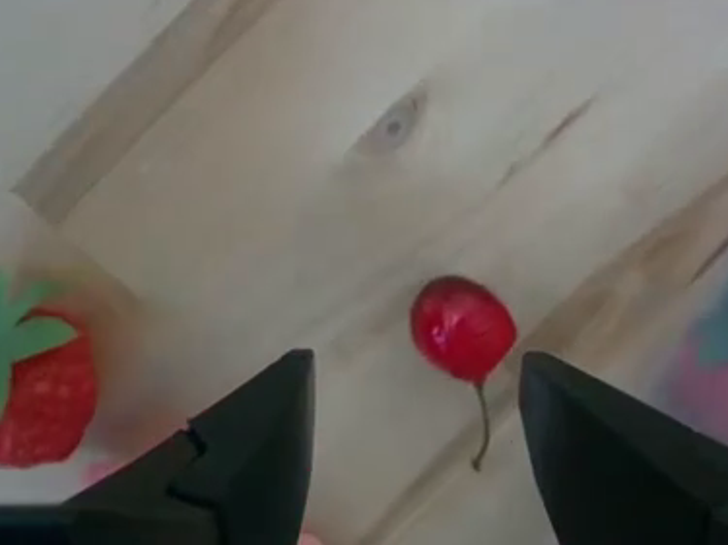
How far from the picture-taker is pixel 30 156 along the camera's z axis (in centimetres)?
13.2

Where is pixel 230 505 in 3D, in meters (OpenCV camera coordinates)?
(-0.013, 0.023, 0.061)

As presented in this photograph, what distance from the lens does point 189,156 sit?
0.139 m

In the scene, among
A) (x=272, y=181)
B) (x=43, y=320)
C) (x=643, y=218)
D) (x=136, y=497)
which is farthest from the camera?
(x=643, y=218)

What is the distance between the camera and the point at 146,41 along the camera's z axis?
0.132m

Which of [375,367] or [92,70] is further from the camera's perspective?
[375,367]

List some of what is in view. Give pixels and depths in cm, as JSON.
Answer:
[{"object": "strawberry", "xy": [8, 384], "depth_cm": 11.8}, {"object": "cherry", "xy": [461, 324], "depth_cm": 14.0}]

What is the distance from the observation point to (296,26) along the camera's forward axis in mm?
137

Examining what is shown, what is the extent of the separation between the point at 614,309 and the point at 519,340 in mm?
28

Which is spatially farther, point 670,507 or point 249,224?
point 249,224

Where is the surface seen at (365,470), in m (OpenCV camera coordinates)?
(0.000, 0.052, 0.166)

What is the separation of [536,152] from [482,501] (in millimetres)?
96

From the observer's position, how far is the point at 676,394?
0.165 metres

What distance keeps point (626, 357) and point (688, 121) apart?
0.213 ft

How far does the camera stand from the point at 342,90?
142 mm

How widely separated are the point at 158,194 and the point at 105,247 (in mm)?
17

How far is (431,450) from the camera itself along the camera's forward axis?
168mm

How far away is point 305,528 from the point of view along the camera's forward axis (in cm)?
16.7
